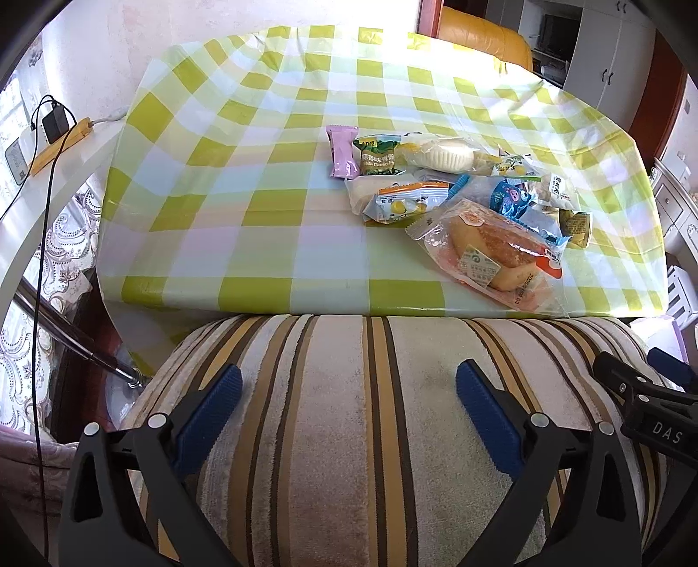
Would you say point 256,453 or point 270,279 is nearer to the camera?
point 256,453

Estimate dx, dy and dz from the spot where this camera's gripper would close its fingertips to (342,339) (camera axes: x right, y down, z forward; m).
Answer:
(-0.004, -0.010, 0.004)

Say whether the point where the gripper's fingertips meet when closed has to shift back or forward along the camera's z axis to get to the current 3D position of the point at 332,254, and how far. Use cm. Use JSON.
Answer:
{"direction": "forward", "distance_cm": 7.9}

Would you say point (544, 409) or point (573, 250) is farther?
point (573, 250)

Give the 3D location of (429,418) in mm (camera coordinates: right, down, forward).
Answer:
(31, 50, 94)

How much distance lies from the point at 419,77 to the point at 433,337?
57.6 cm

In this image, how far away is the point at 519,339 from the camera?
0.137 m

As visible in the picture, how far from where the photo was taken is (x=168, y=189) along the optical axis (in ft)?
0.802

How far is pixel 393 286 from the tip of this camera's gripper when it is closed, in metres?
0.082

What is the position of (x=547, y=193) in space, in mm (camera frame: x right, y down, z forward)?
(215, -106, 221)

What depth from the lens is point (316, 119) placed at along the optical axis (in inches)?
14.20

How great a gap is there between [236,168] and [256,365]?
0.257 meters

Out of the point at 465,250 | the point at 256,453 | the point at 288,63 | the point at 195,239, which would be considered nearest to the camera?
the point at 256,453

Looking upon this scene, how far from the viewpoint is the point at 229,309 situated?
0.608 feet

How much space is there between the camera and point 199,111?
275 mm

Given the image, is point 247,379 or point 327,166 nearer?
point 247,379

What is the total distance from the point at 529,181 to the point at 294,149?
10.79 inches

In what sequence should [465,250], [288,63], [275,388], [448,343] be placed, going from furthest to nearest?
[288,63] → [465,250] → [448,343] → [275,388]

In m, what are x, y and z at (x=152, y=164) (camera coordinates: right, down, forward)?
(-0.232, -0.148, 0.227)

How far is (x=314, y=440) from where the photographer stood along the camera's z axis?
0.086 metres

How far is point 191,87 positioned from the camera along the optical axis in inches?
9.91

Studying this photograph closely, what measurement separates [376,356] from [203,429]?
0.082m

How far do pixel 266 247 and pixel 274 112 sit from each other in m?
0.301

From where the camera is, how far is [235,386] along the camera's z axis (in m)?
0.099

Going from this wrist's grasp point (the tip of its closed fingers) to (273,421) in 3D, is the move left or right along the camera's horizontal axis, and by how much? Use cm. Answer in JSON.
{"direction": "left", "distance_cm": 2.9}

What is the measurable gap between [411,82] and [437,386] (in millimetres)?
584

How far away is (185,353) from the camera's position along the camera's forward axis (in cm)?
14.6
